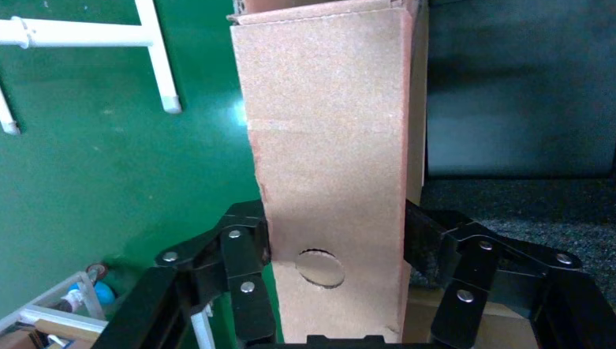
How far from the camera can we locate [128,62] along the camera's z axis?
45.41 inches

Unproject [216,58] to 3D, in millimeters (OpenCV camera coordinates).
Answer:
(-280, -355, 1046)

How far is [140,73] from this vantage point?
115.4 cm

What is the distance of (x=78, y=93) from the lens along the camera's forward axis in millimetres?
1286

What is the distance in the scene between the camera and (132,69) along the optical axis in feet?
3.807

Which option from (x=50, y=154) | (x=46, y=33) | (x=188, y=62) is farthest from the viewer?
(x=50, y=154)

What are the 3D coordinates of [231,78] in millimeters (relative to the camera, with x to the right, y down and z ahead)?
(-237, -296, 1059)

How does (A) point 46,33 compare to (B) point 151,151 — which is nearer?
(A) point 46,33

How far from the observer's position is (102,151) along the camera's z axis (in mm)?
1378

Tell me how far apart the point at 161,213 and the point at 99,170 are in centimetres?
32.5

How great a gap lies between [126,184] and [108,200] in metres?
0.170

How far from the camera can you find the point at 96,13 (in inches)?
43.96

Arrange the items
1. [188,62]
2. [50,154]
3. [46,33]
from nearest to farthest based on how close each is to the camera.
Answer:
1. [46,33]
2. [188,62]
3. [50,154]

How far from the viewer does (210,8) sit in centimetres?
98.9

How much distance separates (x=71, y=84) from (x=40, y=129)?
335 millimetres

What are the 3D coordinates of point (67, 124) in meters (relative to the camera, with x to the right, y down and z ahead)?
(-0.987, -0.205, 1.375)

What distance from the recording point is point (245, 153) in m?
1.156

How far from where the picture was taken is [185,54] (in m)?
1.072

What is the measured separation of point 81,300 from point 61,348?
0.425 m

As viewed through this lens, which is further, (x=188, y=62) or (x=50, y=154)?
(x=50, y=154)

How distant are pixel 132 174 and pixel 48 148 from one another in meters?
0.459

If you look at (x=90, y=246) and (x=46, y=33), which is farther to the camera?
(x=90, y=246)

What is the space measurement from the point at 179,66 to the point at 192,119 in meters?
0.174
